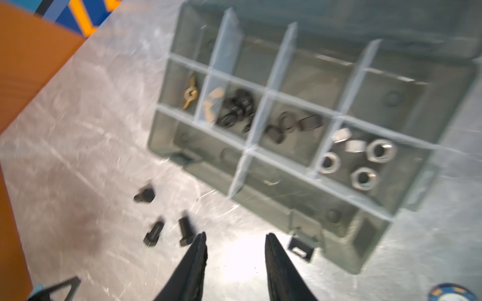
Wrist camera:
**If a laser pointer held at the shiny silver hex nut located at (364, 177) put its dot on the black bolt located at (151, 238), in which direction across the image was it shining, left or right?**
left

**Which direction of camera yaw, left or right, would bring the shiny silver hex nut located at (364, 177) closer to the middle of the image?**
right

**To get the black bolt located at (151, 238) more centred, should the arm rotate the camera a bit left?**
yes

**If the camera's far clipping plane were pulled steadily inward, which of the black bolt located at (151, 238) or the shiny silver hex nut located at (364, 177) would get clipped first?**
the black bolt

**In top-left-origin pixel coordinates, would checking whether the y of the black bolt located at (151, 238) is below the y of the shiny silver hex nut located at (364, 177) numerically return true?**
no

